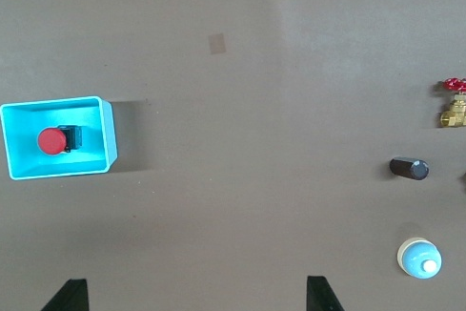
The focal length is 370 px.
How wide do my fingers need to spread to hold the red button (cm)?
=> 3.8 centimetres.
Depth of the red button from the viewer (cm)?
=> 51.0 centimetres.
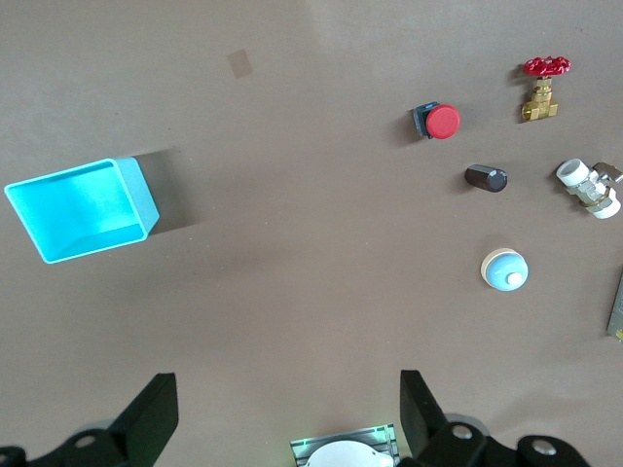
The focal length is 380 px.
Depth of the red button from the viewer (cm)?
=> 43.3 centimetres.
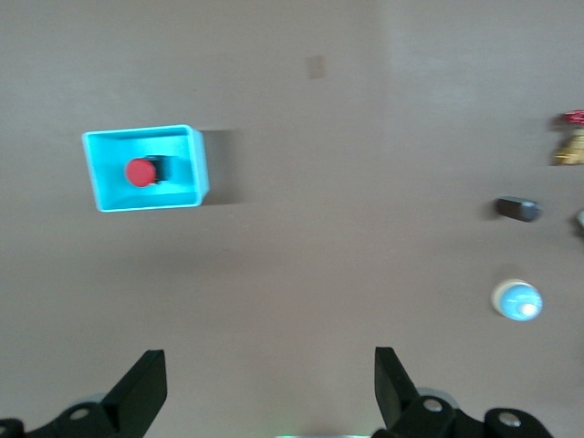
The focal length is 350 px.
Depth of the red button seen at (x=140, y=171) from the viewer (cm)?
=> 46.3 centimetres.
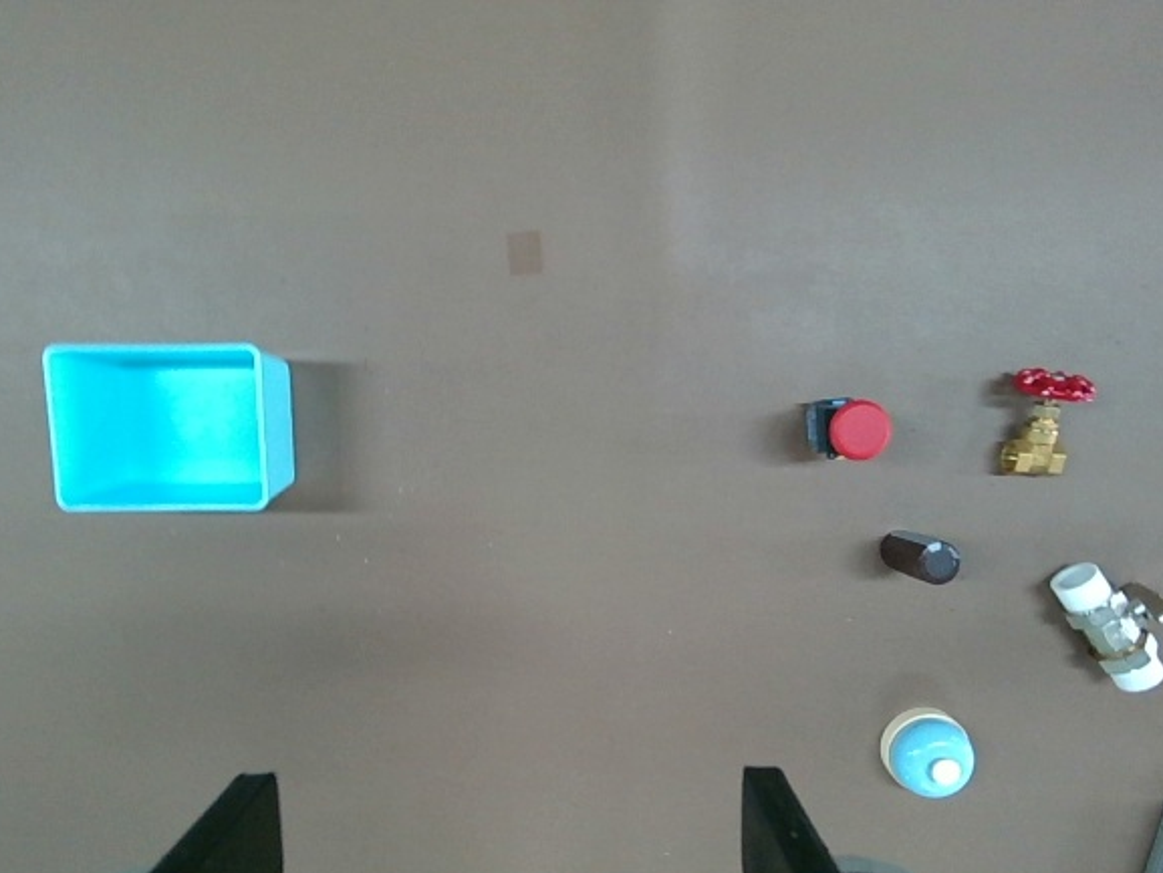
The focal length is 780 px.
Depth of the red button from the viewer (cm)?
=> 49.6 centimetres.
